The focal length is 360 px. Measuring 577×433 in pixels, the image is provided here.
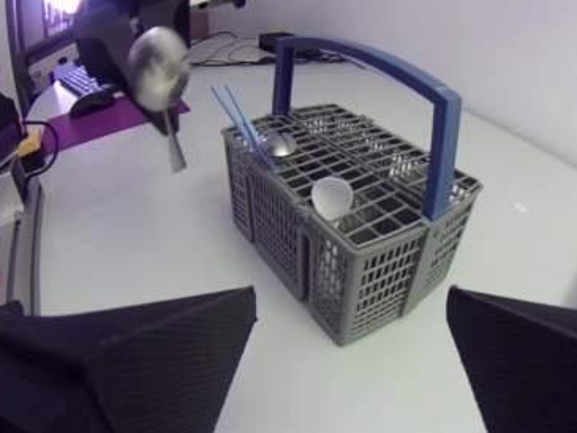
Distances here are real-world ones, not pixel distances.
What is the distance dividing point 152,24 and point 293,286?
24.6 cm

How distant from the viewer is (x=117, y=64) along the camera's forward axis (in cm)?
16.7

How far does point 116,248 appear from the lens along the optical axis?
15.49 inches

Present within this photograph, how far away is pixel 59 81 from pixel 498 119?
1414mm

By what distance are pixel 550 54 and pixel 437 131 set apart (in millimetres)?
591

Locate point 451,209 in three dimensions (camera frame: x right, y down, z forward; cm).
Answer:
(11.9, -0.5, 24.5)

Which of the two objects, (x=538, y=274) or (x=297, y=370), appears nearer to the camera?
(x=297, y=370)

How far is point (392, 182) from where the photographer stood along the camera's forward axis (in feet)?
0.886

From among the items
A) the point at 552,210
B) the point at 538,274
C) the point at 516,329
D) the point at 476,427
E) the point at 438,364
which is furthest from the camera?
the point at 552,210

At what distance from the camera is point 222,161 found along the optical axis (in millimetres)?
549

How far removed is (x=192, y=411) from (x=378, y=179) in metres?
0.240

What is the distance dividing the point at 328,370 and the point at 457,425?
4.51 inches

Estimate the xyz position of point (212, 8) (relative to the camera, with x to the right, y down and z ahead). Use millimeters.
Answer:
(-529, -1278, 1956)

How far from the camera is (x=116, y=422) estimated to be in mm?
47

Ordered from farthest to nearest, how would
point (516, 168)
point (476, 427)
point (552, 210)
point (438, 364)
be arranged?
point (516, 168), point (552, 210), point (438, 364), point (476, 427)

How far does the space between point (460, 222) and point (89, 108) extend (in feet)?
2.728

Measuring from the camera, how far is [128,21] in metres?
0.167

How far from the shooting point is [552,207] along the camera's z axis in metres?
0.441

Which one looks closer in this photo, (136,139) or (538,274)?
(538,274)

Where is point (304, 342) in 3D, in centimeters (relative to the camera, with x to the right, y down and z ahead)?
(1.1, 10.8, 29.7)

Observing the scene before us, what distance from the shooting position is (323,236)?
24.7 centimetres

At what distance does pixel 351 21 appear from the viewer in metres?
0.995

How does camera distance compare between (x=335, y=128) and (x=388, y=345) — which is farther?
(x=335, y=128)
